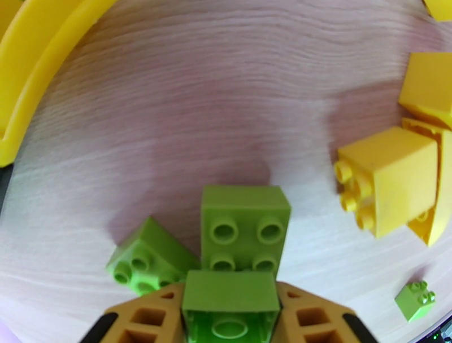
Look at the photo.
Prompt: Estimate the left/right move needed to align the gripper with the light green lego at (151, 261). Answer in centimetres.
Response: Looks like 3.4 centimetres left.

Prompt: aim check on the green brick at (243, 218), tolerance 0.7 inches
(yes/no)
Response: No.

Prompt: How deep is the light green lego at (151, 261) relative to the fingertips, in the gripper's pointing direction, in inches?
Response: Roughly 0.3 inches ahead of the tips.

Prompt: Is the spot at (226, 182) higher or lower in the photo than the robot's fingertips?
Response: In the photo, the spot at (226, 182) appears higher than the robot's fingertips.

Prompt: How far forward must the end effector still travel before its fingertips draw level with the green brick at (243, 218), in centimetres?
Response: 0.7 centimetres.

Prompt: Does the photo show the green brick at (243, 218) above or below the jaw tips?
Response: In the photo, the green brick at (243, 218) is above the jaw tips.

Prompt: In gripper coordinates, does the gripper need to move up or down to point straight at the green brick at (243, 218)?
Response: It's up in the gripper's frame.

